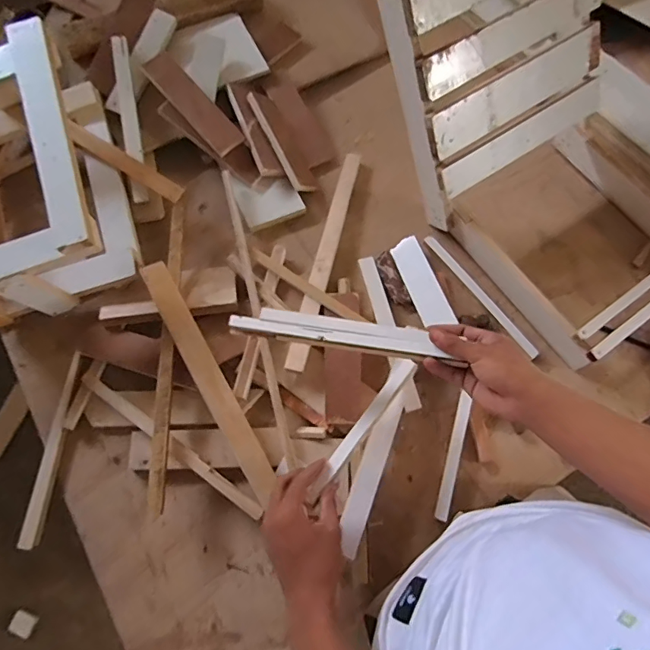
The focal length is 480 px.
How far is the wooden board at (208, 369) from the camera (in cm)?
65.7
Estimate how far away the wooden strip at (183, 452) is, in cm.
64.4
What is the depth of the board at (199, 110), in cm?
79.1
